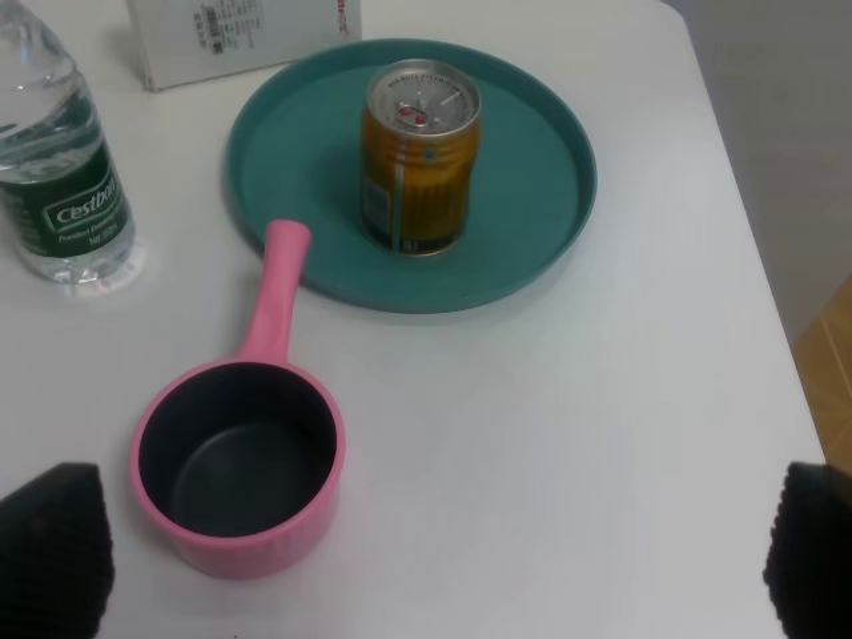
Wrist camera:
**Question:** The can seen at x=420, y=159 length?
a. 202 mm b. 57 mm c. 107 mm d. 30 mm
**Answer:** c

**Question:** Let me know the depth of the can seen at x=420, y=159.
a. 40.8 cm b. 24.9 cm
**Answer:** a

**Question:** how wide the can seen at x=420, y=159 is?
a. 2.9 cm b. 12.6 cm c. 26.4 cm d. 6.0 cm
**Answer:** d

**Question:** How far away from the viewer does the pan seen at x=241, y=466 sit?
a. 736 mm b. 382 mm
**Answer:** b

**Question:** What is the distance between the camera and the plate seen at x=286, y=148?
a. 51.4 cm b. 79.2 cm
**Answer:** a

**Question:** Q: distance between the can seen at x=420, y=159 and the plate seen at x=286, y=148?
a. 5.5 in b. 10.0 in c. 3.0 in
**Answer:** a

